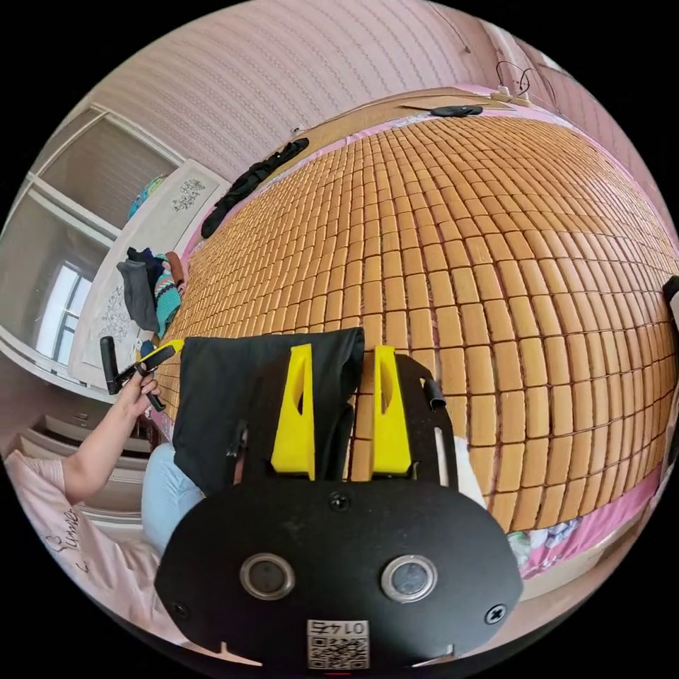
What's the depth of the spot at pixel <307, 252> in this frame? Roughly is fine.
303 millimeters
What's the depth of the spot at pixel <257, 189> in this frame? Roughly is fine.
677 millimeters
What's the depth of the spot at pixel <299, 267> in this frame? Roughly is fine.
296 millimeters
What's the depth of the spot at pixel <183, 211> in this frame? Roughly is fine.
994 millimeters
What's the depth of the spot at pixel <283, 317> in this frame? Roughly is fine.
271 millimeters
